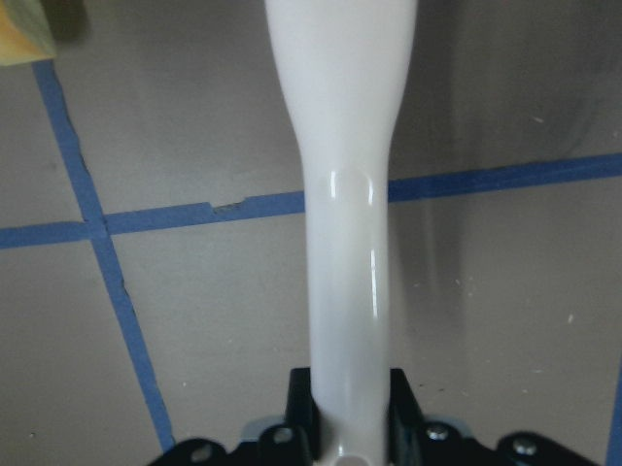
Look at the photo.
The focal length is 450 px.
range the surface at (505,417) to the surface at (504,214): 11.7 cm
farther from camera (the surface at (505,417) vs the surface at (8,124)): the surface at (505,417)
lens-to-surface at (283,62) distance: 12.3 cm
camera depth of the surface at (274,368): 23.2 cm
distance camera to the surface at (504,214): 19.5 cm
the surface at (254,148) camera range: 18.9 cm
